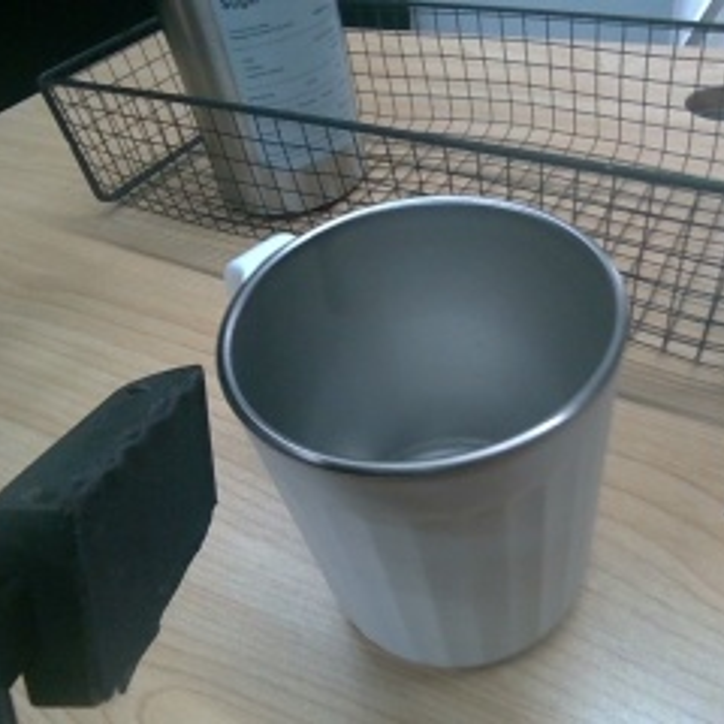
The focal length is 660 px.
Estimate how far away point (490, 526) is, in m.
0.130
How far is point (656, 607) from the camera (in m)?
0.188
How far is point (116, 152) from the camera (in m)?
0.463
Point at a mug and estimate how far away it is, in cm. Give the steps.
Position in the image: (426, 324)
Opposite edges: (388, 651), (438, 198)
Size in the image = sqrt((438 - 388)^2 + (651 - 198)^2) = 456 px
True size: about 12.1 cm
Distance from the camera = focal length * true size / size in the image = 660 * 12.1 / 456 = 17.5 cm
